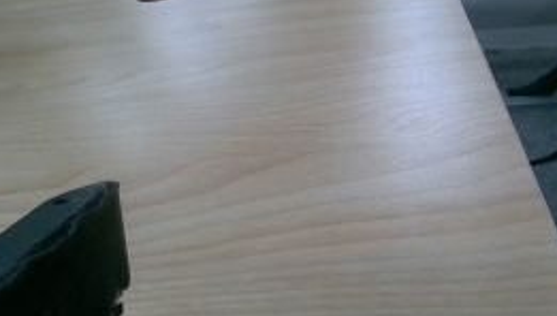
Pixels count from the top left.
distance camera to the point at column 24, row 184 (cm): 23.1
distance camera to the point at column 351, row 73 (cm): 25.7
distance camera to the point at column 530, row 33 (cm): 152.9
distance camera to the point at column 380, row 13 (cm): 31.4
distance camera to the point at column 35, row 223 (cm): 7.3
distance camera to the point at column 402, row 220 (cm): 16.5
